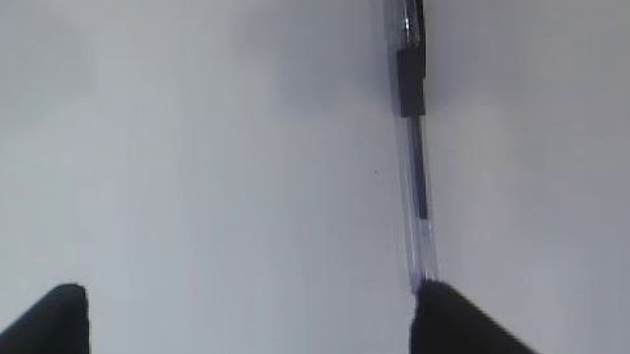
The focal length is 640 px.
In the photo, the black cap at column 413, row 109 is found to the right of the gripper.
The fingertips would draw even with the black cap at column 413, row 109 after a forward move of 6.7 in.
